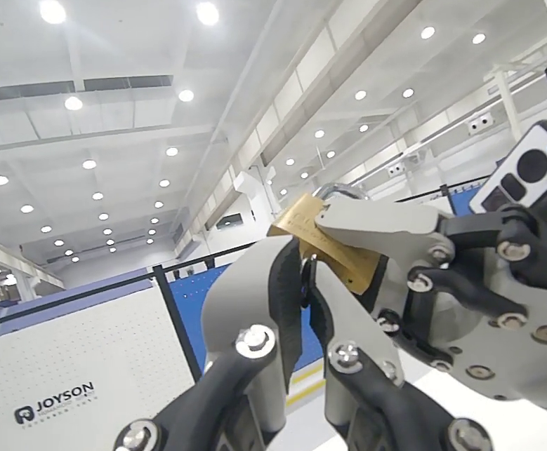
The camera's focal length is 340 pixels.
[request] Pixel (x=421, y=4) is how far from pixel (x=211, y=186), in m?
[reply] ~8.577 meters
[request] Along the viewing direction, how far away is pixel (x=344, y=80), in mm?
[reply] Around 9346 millimeters.
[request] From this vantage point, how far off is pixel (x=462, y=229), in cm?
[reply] Around 11.9 centimeters.
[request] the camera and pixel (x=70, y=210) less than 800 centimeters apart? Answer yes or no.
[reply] no
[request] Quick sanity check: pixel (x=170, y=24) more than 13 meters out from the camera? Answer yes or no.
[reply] no
